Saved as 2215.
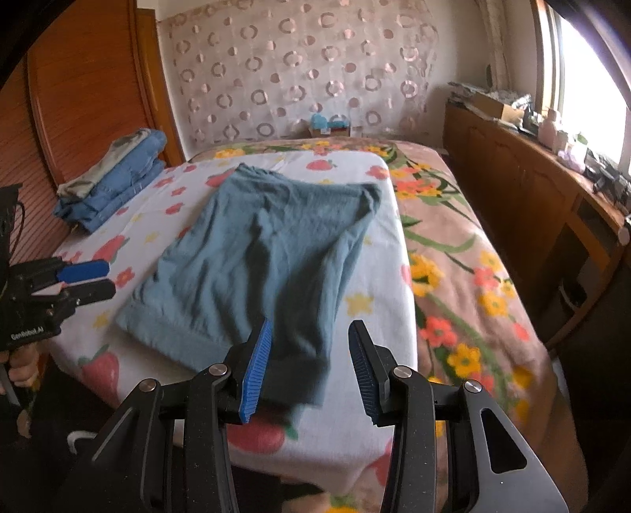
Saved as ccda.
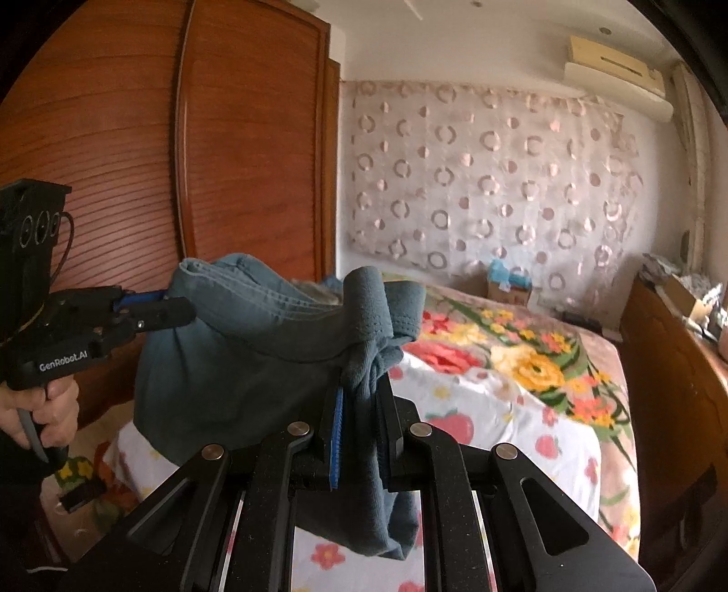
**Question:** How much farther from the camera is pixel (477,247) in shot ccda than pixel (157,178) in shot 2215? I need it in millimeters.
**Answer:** 1410 mm

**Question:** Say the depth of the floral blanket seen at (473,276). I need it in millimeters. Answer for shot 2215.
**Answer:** 507 mm

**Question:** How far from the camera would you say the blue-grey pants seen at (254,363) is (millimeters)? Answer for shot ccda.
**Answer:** 149 mm

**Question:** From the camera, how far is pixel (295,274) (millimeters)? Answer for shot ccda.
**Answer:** 1290 mm

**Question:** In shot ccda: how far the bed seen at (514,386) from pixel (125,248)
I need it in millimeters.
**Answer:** 1183 mm

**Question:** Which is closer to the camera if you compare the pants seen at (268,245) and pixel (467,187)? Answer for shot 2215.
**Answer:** the pants seen at (268,245)

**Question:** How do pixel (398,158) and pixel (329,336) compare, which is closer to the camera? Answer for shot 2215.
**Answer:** pixel (329,336)

